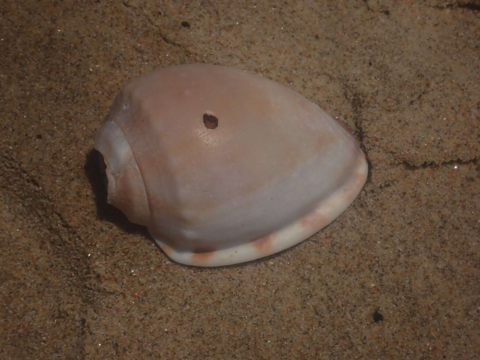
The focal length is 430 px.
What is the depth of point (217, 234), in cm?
9.8
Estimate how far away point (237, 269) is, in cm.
10.5
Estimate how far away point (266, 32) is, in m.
0.117
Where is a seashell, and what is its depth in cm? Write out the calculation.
Pixel: (225, 164)
Opposite edges: (94, 141), (361, 187)
Apparent size = √((361 − 94)² + (187 − 141)²) = 271 px
True size ≈ 6.0 cm
Distance from the camera = focal length × true size ÷ apparent size = 430 × 6.0 ÷ 271 = 9.5 cm
